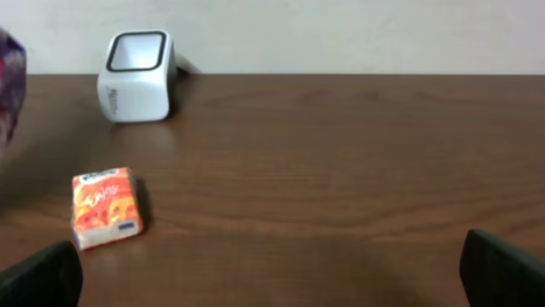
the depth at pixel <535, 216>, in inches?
13.2
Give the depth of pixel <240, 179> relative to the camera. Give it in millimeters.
387
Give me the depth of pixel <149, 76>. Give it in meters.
0.455
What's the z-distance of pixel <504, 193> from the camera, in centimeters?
36.1
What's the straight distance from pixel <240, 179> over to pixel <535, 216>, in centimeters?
26.7
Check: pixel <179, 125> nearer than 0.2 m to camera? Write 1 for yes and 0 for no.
0
